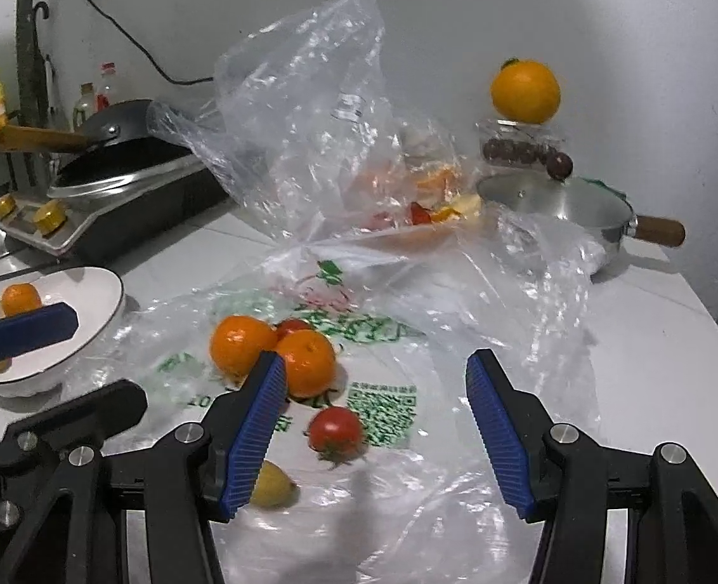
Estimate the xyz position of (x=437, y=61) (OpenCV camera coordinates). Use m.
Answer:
(0.126, -0.370, 0.544)

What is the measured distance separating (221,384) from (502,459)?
0.674 feet

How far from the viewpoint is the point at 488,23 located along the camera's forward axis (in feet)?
1.591

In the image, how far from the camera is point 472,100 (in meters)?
0.559

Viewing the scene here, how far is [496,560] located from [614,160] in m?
0.640

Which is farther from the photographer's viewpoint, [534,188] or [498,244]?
[534,188]

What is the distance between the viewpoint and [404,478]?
0.602 feet

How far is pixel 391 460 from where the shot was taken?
195mm

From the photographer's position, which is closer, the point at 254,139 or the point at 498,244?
the point at 498,244

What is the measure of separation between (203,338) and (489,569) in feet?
0.792

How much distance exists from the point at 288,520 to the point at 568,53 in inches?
26.69

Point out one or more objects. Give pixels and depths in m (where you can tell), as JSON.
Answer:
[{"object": "flattened clear plastic bag", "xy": [444, 321]}, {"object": "red tomato", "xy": [336, 430], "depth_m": 0.189}, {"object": "jar", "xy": [511, 146], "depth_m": 0.481}, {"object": "white plate", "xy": [89, 292], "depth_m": 0.319}, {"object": "lidded pan", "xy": [559, 207]}]

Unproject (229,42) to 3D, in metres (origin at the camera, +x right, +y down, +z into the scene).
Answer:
(-0.260, -0.478, 0.620)

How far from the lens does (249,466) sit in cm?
8.5

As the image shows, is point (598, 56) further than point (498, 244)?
Yes

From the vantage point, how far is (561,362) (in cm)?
17.2

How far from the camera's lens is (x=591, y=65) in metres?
0.463

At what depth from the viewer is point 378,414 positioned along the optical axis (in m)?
0.225
